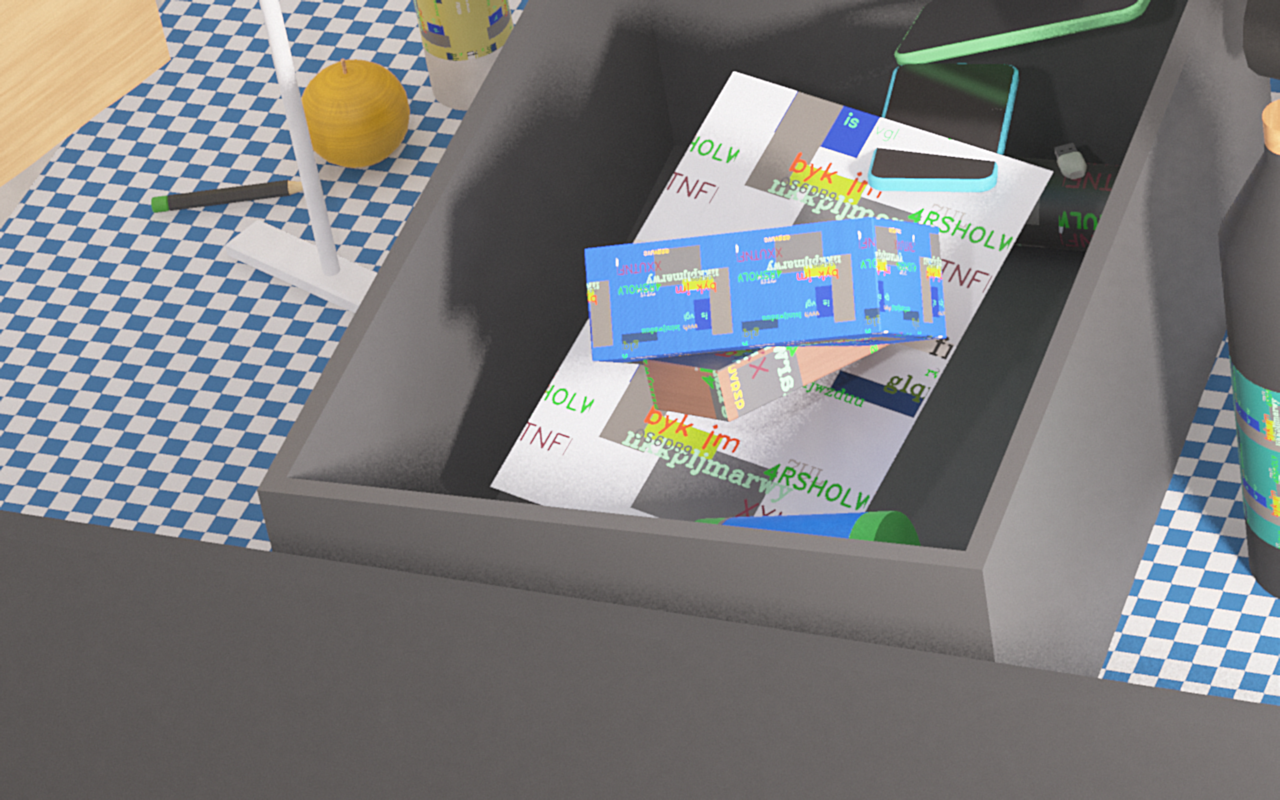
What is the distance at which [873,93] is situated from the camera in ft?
10.673

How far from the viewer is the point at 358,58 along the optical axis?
11.356 ft

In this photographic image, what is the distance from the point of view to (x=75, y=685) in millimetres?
2790

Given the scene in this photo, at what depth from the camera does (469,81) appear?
3.384 metres

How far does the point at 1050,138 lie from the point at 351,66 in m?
0.452

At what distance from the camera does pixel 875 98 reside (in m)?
3.255

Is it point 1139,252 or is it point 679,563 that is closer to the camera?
point 679,563

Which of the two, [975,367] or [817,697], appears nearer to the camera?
[817,697]

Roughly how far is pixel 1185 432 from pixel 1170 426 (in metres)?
0.039

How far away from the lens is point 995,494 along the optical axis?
8.852 ft

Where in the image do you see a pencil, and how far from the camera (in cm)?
[225,195], 335.2 cm

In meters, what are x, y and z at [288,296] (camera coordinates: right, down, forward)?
(-0.219, -0.064, 3.275)

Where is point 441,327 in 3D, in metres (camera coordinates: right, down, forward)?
(-0.113, -0.041, 2.983)

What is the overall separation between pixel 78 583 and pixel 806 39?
0.717 metres

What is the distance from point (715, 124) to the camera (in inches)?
119.90

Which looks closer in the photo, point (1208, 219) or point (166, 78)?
point (1208, 219)

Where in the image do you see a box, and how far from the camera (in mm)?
(767, 290), 2805 mm

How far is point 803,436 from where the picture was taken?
2920 mm

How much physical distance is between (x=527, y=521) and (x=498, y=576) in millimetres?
48
